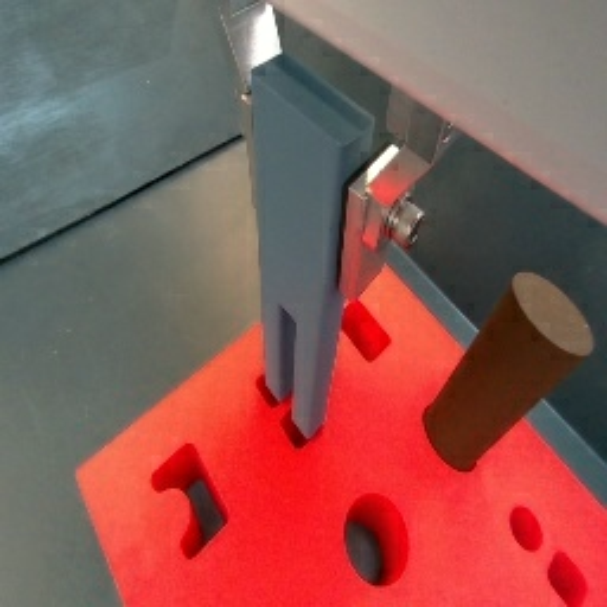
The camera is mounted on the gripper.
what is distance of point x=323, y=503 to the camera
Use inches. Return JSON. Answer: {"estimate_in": 8.0}
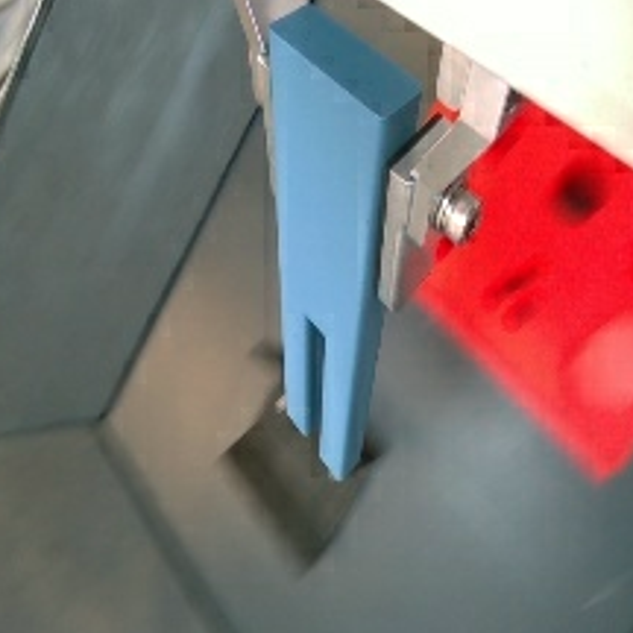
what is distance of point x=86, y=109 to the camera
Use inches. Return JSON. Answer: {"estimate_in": 18.8}
